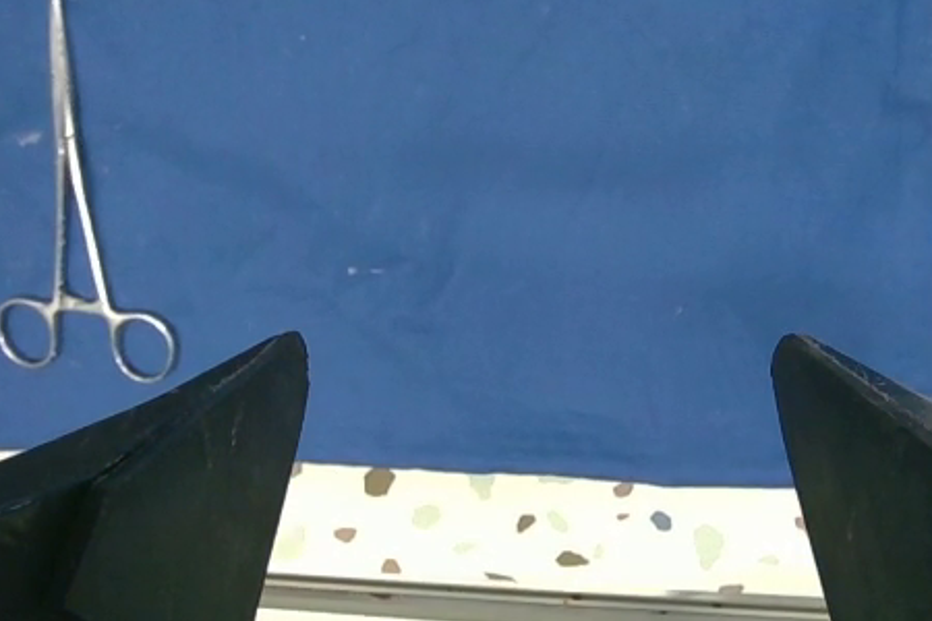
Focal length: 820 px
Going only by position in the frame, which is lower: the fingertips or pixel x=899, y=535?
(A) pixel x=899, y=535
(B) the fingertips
A
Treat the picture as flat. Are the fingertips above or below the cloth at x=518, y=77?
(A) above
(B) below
B
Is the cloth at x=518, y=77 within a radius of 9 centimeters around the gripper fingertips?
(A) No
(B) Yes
A
